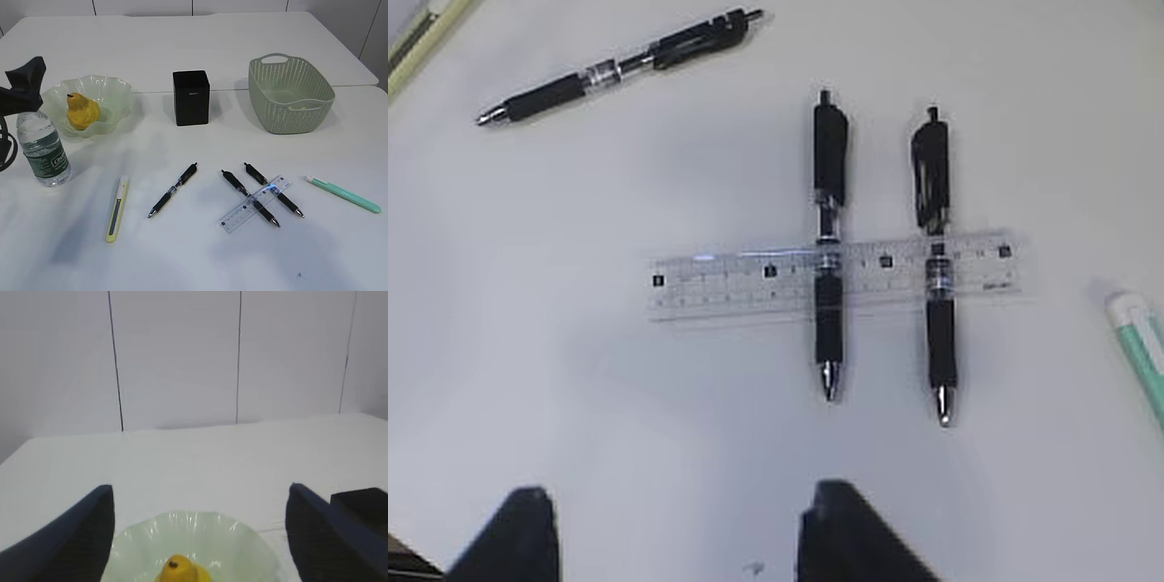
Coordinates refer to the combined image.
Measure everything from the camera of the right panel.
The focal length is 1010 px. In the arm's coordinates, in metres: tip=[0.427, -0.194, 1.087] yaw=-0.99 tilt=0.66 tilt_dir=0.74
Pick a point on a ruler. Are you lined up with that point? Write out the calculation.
Ruler: pixel (881, 274)
Going straight down, the gripper lands at: (747, 527)
Gap right in the image ≈ 0.061 m
Gap up in the image ≈ 0.107 m
Image right, in the arm's axes = (cos(yaw), sin(yaw)) = (cos(-0.99), sin(-0.99)) = (0.549, -0.836)
Image up, in the arm's axes = (-sin(yaw), cos(yaw)) = (0.836, 0.549)
Move = gap right × image right + gap up × image up = 0.061 × (0.549, -0.836) + 0.107 × (0.836, 0.549) = (0.123, 0.008) m
Target = tip + move = (0.427, -0.194) + (0.123, 0.008) = (0.550, -0.186) m
Length of the move = √(0.123² + 0.008²) = 0.123 m
Lined up (within 0.02 m)? 0.123 ≥ 0.02, so no
